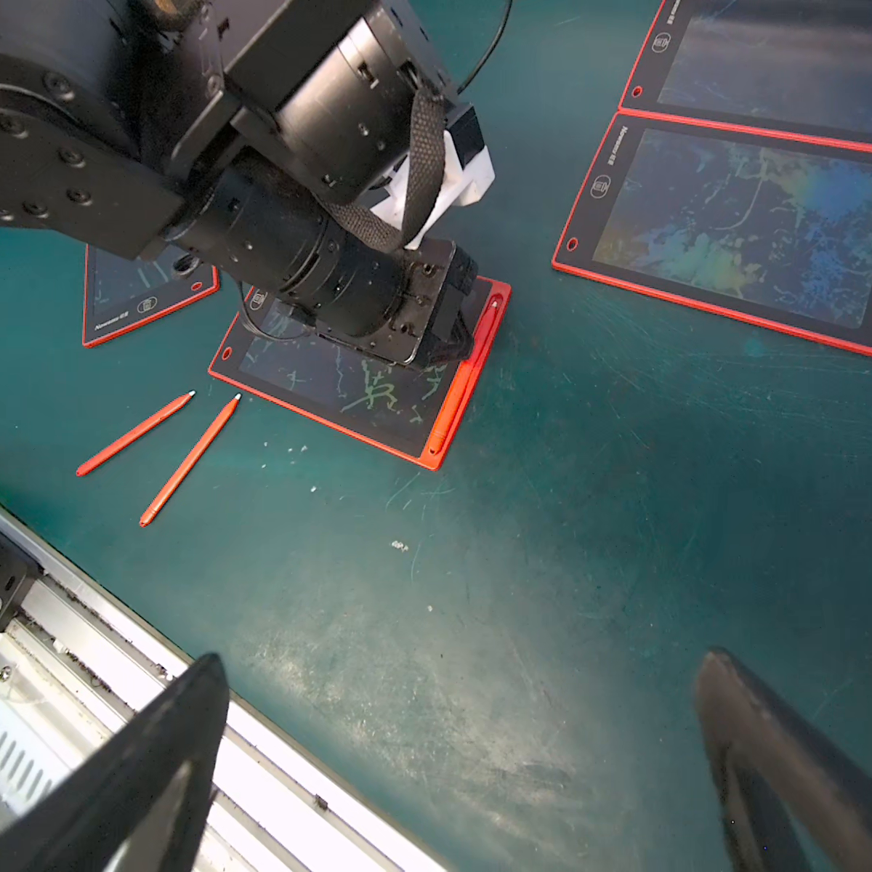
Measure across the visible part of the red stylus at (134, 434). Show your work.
Real span ≈ 11.8 cm
Opposite edges: (77, 475), (194, 392)
Span in pixels = sqrt((194 - 77)^2 + (475 - 392)^2) = 143 px
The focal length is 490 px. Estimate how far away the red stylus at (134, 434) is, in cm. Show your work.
Depth = focal length * real span / span in pixels = 490 * 11.8 / 143 = 40.4 cm
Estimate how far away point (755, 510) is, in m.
0.290
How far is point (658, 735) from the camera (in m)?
0.266
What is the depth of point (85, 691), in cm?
35.0
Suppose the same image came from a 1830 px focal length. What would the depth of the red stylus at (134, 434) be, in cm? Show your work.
Depth = focal length * real span / span in pixels = 1830 * 11.8 / 143 = 151.0 cm
